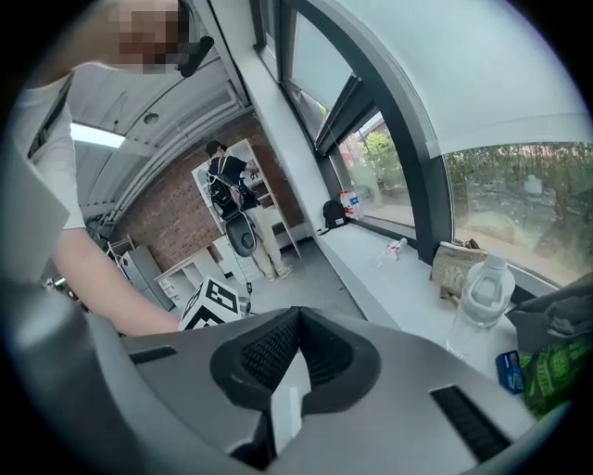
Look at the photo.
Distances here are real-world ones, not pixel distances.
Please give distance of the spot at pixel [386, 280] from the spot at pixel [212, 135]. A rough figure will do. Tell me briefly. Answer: They're about 309 centimeters apart.
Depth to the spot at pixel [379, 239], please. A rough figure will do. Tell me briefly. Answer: I'd say 73 centimeters.
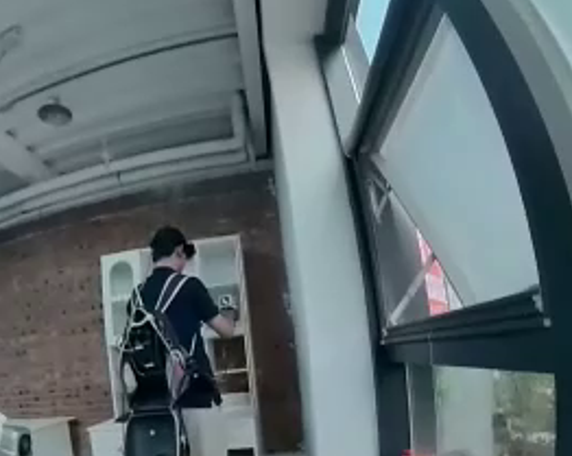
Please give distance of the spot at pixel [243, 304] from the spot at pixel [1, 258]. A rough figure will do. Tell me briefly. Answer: They're about 248 centimeters apart.
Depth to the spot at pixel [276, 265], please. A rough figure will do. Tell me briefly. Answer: I'd say 252 centimeters.
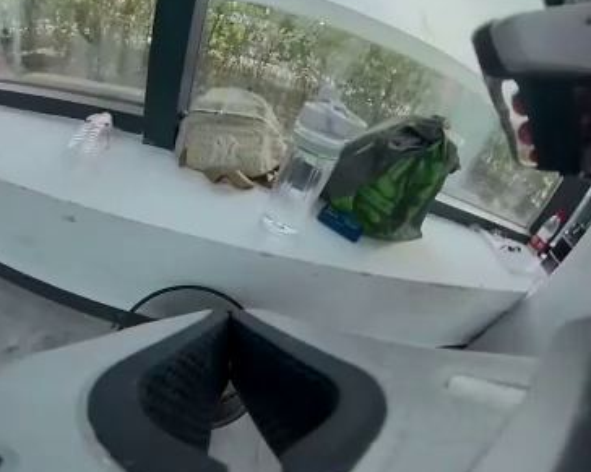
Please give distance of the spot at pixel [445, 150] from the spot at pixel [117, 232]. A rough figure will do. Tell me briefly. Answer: They're about 64 centimeters apart.
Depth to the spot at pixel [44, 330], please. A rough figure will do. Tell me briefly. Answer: I'd say 42 centimeters.
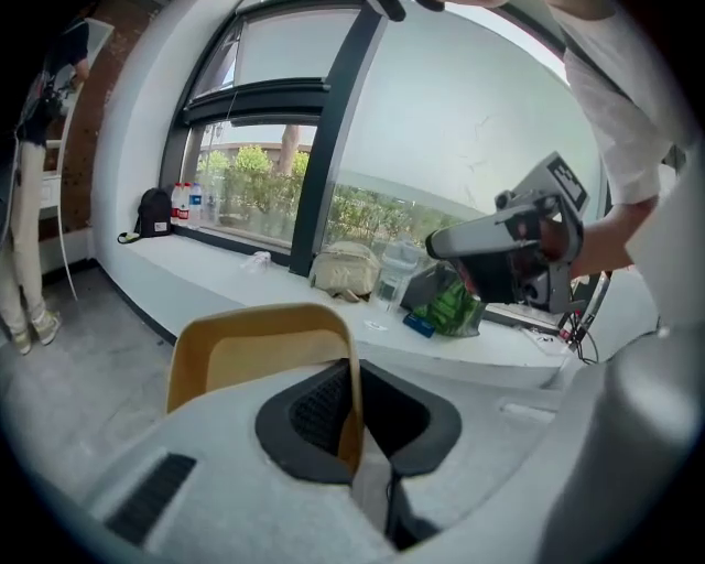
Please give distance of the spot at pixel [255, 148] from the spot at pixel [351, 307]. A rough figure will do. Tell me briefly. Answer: They're about 83 centimeters apart.
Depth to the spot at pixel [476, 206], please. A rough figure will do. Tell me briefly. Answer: I'd say 55 centimeters.
